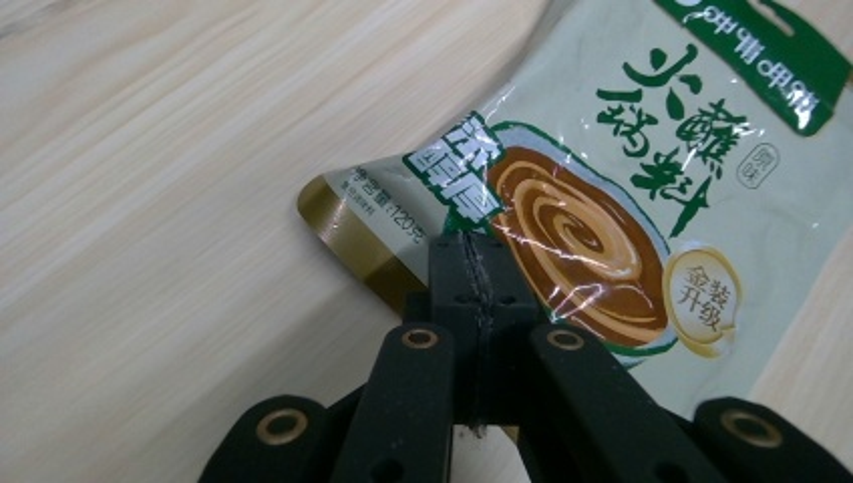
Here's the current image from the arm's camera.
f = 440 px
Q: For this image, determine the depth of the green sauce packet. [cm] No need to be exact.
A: 14 cm
